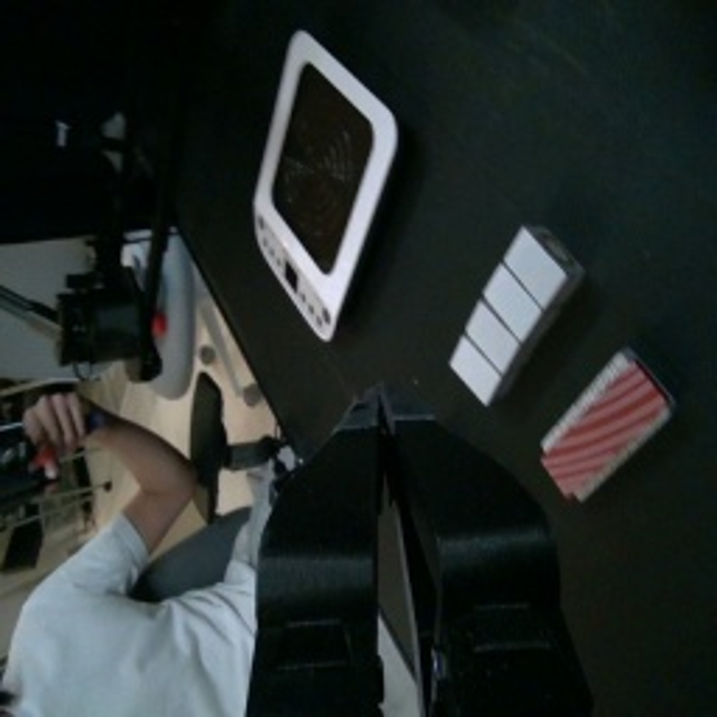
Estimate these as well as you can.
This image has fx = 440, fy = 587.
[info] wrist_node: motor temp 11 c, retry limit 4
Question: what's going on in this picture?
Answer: a black gripper points over a dark table with a white hot plate-like device, a block with four white panels and a red and white striped item, while a person in a white shirt is off to the side.

Question: The point at (611, 637): less than 10 cm from camera? True or false?
Answer: False.

Question: For this image, determine the depth of the point at (533, 550). I need it in centimetres.
Answer: 7.2 cm.

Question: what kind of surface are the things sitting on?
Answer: they're on a dark, black tabletop.

Question: Tell me the distance from the viewpoint to the spot at pixel (513, 317). I need it in centimetres.
Answer: 29.7 cm.

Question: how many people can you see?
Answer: there's one person, partly in view.

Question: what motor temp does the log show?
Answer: 11 c

